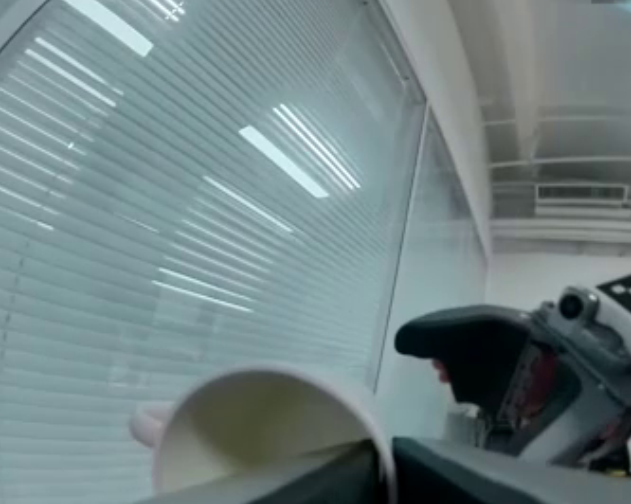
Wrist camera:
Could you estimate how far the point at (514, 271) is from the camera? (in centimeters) 289.9 centimeters
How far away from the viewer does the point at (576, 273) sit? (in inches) 97.9 inches
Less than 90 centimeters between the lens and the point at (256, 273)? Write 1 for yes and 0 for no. 1
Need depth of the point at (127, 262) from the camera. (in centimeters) 40.9 centimeters
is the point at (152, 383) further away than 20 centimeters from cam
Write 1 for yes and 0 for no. 1
